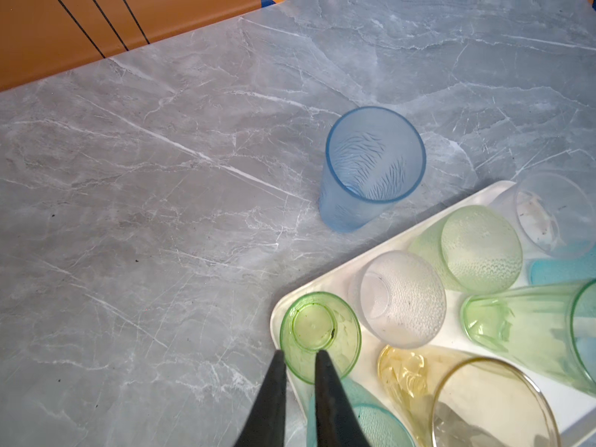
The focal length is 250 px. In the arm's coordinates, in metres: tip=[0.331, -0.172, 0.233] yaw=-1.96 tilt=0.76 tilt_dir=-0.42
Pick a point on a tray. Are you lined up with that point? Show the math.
Tray: pixel (582, 414)
Where the gripper would land, going straight down: (293, 324)
Offset right in the image ≈ 0.331 m
Offset up in the image ≈ -0.092 m
Image right, in the arm's axes = (cos(yaw), sin(yaw)) = (cos(-1.96), sin(-1.96)) = (-0.379, -0.925)
Image up, in the arm's axes = (-sin(yaw), cos(yaw)) = (0.925, -0.379)
Move = offset right · image right + offset up · image up = 0.331 · (-0.379, -0.925) + (-0.092) · (0.925, -0.379) = (-0.211, -0.271) m
Goal = tip + move = (0.331, -0.172) + (-0.211, -0.271) = (0.120, -0.443) m
Distance to move = √((-0.211)² + (-0.271)²) = 0.343 m
Lined up (within 0.02 m)? 0.343 ≥ 0.02, so no
